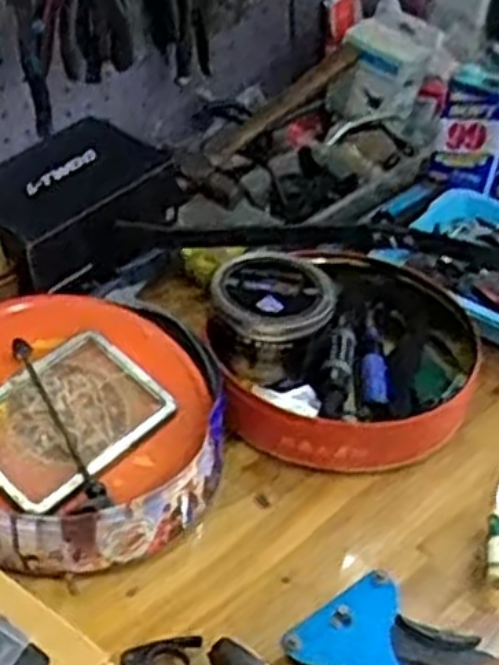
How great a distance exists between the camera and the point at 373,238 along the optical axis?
3.902ft

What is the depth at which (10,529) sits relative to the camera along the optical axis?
795 millimetres

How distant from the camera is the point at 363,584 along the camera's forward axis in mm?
839

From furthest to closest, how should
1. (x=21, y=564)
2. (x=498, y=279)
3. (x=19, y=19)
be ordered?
(x=498, y=279)
(x=19, y=19)
(x=21, y=564)

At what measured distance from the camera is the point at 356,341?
108.2 cm

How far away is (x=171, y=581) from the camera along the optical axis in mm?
850

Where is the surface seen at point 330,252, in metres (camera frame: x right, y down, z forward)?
(0.089, -0.089, 1.160)

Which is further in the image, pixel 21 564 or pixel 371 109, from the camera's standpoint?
pixel 371 109

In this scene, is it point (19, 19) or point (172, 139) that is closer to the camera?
point (19, 19)

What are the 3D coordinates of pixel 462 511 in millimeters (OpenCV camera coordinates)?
(205, 177, 982)

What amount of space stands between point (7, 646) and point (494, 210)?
83.6 centimetres

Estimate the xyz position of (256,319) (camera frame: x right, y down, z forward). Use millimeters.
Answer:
(5, -11, 1008)

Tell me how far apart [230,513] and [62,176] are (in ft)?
1.32

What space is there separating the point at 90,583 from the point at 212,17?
69.2 cm

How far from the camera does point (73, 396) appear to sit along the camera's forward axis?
90.4cm

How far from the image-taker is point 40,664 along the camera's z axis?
70.7cm

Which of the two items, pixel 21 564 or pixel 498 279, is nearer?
pixel 21 564

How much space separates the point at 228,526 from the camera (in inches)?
35.56

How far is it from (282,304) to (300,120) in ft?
1.36

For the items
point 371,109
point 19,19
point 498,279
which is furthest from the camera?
point 371,109

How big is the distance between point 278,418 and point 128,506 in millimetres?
197

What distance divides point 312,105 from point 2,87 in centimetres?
46.7

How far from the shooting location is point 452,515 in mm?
974
